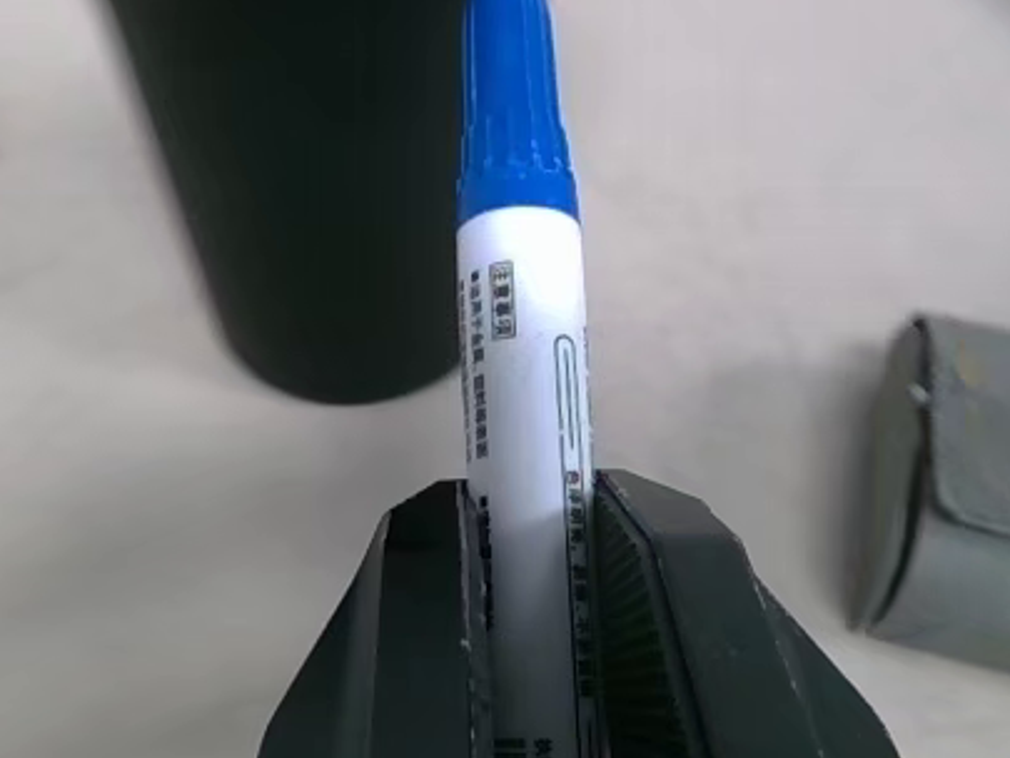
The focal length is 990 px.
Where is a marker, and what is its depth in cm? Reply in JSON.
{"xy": [522, 497], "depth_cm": 9.3}
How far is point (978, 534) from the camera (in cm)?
13.7
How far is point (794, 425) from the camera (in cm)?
18.3
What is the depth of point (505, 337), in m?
0.097
